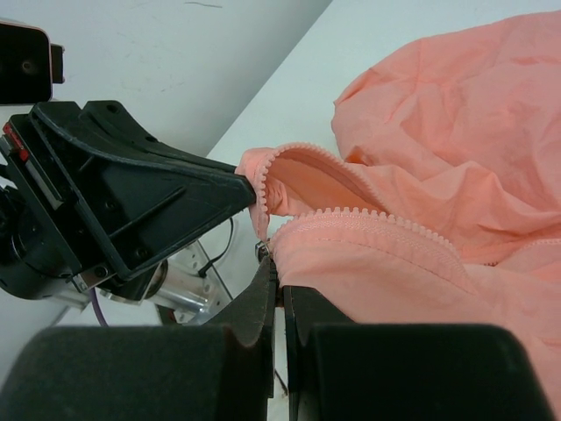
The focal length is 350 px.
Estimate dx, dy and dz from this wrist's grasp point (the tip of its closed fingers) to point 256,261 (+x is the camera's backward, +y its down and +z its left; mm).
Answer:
(-342, 46, 38)

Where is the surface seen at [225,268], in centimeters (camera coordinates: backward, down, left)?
(-52.4, 8.5, 8.9)

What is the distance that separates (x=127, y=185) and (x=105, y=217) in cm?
2.0

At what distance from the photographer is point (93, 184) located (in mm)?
179

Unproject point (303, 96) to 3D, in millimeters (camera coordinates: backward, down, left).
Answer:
(-606, -205, -34)

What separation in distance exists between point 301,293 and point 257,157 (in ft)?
0.275

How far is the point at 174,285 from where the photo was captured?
0.469m

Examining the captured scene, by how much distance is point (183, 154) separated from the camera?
0.187m

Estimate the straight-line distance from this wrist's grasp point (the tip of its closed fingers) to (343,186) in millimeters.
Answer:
61

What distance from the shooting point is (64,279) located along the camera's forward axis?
9.08 inches

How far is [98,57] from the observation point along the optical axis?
623 millimetres

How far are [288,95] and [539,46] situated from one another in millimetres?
397

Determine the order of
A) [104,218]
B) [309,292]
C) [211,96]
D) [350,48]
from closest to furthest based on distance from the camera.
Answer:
[309,292], [104,218], [350,48], [211,96]

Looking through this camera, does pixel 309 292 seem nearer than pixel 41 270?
Yes

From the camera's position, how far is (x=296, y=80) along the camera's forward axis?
2.113 ft

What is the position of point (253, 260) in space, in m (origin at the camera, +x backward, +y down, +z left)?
(-0.495, 0.067, 0.044)

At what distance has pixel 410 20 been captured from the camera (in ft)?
1.717

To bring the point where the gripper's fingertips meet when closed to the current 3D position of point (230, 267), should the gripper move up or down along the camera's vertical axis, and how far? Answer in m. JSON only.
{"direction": "down", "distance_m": 0.059}

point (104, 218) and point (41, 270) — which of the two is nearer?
point (104, 218)

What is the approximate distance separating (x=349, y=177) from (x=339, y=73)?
1.482 feet

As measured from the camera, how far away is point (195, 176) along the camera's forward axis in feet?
0.548

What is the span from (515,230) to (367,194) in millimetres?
171

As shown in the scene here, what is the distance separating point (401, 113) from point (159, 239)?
0.921ft

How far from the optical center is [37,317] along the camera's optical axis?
2.602 ft

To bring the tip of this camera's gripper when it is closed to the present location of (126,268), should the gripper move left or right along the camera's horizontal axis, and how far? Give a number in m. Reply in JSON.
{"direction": "left", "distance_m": 0.080}

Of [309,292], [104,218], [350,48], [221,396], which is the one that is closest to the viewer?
[221,396]

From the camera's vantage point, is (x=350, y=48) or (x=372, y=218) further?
(x=350, y=48)
